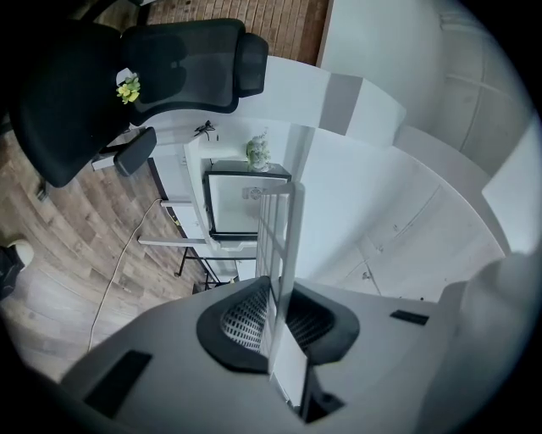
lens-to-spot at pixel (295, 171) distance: 1150 mm.
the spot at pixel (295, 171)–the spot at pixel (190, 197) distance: 902 mm.
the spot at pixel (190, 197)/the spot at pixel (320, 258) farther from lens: The spot at pixel (320, 258).
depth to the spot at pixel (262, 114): 676 mm.
